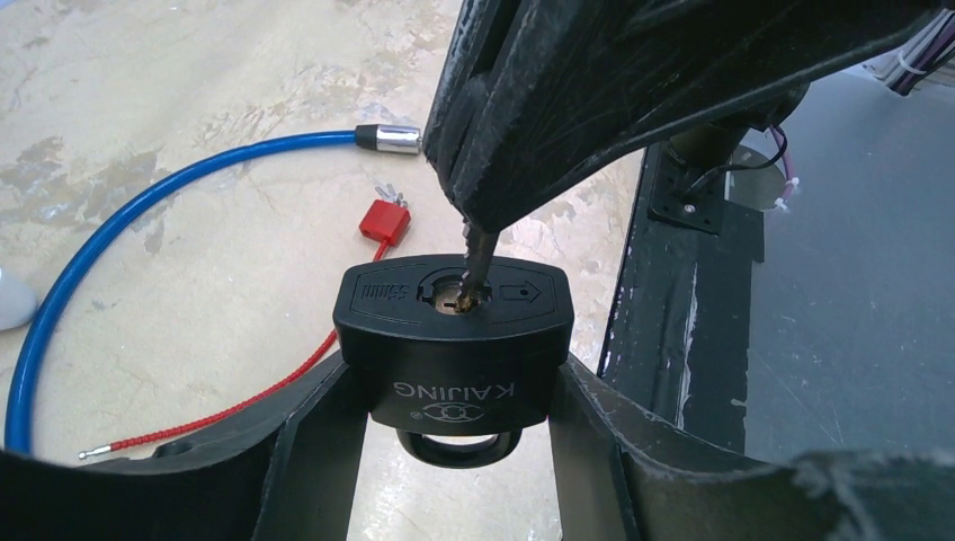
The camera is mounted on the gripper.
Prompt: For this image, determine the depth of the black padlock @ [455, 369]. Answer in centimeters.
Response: 11.1 centimeters

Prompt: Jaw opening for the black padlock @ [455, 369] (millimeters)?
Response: 54 millimeters

